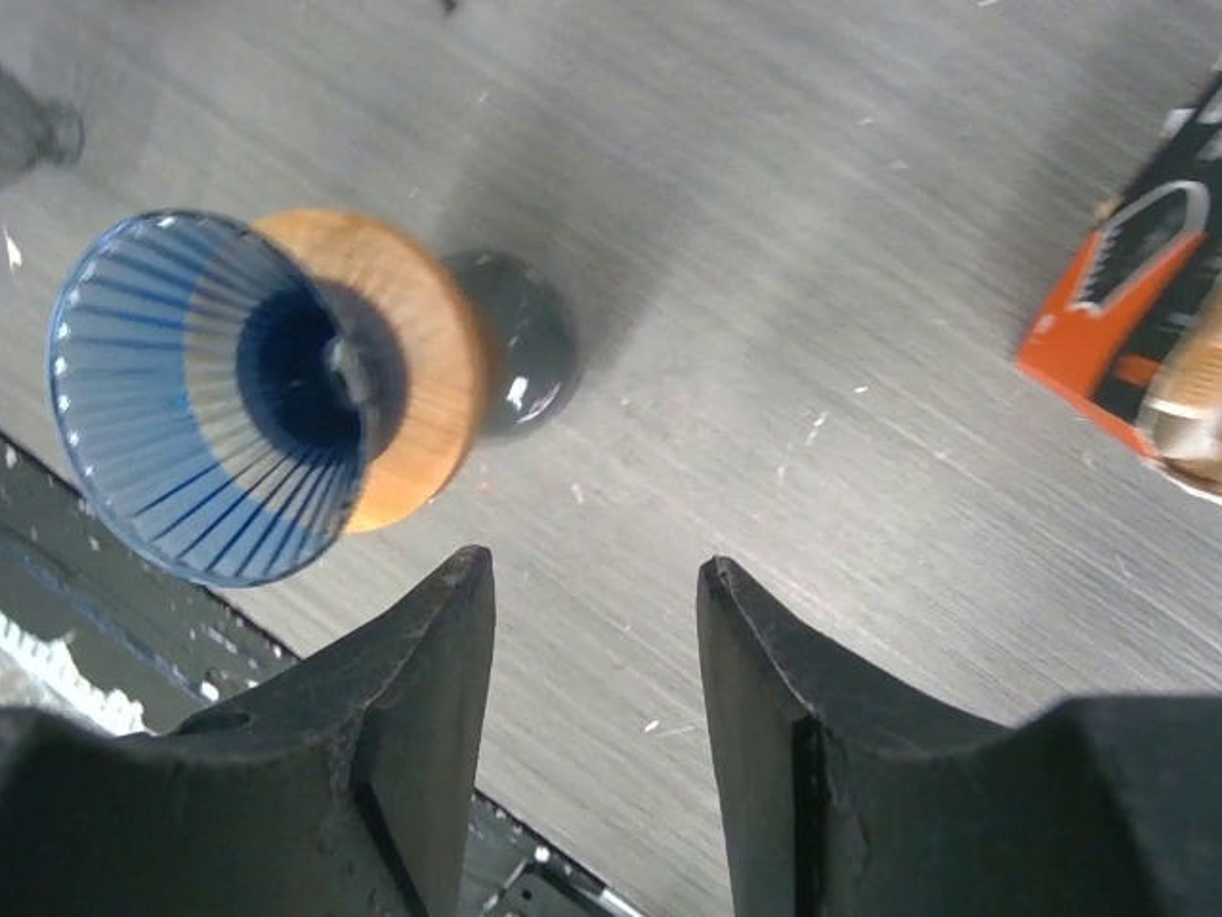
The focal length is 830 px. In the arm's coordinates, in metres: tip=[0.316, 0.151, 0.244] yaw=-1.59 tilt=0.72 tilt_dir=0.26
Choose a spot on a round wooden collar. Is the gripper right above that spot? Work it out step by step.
Round wooden collar: at (354, 253)
Spot straight below the gripper: (723, 417)
Offset right in the picture ≈ -0.095 m
Offset up in the picture ≈ 0.063 m
Picture right, in the arm's axes = (cos(yaw), sin(yaw)) = (cos(-1.59), sin(-1.59)) = (-0.019, -1.000)
Picture up, in the arm's axes = (-sin(yaw), cos(yaw)) = (1.000, -0.019)
Move = offset right * picture right + offset up * picture up = -0.095 * (-0.019, -1.000) + 0.063 * (1.000, -0.019) = (0.065, 0.094) m
New position = tip + move = (0.316, 0.151) + (0.065, 0.094) = (0.381, 0.245) m
Distance to move = sqrt(0.065^2 + 0.094^2) = 0.114 m
Lined up (within 0.02 m)? 0.114 >= 0.02, so no
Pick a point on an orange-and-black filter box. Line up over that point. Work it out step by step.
Orange-and-black filter box: at (1129, 297)
Spot straight below the gripper: (723, 417)
Offset right in the picture ≈ 0.132 m
Offset up in the picture ≈ 0.051 m
Picture right, in the arm's axes = (cos(yaw), sin(yaw)) = (cos(-1.59), sin(-1.59)) = (-0.019, -1.000)
Picture up, in the arm's axes = (-sin(yaw), cos(yaw)) = (1.000, -0.019)
Move = offset right * picture right + offset up * picture up = 0.132 * (-0.019, -1.000) + 0.051 * (1.000, -0.019) = (0.048, -0.133) m
New position = tip + move = (0.316, 0.151) + (0.048, -0.133) = (0.364, 0.018) m
Distance to move = sqrt(0.048^2 + (-0.133)^2) = 0.141 m
Lined up before moving (within 0.02 m)? 0.141 >= 0.02, so no
